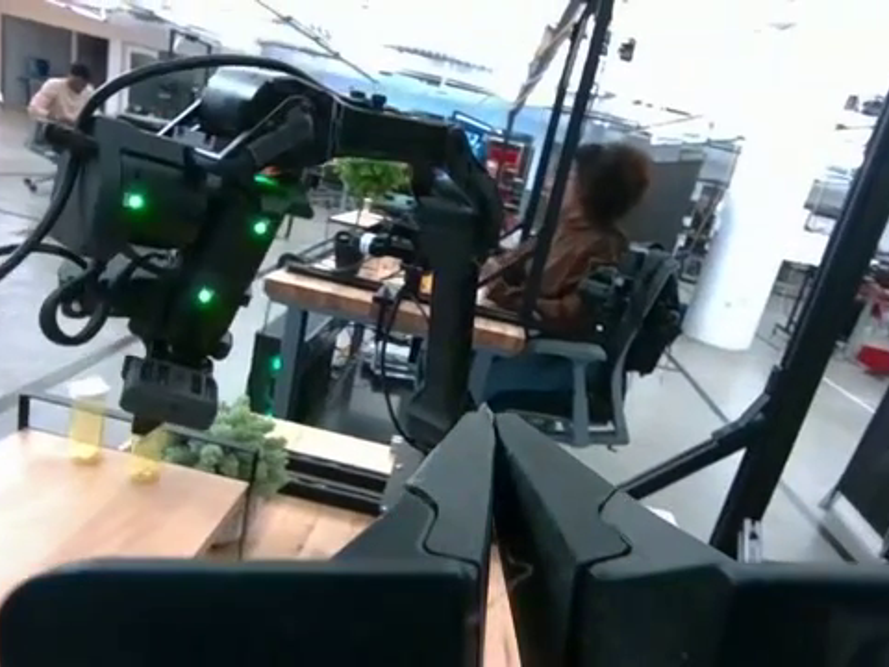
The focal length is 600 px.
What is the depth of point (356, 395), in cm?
278.1
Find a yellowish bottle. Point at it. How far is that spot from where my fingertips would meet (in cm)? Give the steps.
Where the fingertips would meet: pixel (502, 443), depth ≈ 11.0 cm
Yellowish bottle: pixel (86, 390), depth ≈ 46.2 cm
Ahead = object depth − fingertip depth = 46.2 − 11.0 = 35.2 cm
Right of the fingertips ≈ -29.0 cm
Down from the fingertips ≈ 2.1 cm
Total distance = √(ahead² + right² + down²) = √(35.2² + (-29.0)² + 2.1²) = 45.7 cm
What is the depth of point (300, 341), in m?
1.903
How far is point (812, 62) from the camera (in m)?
4.314
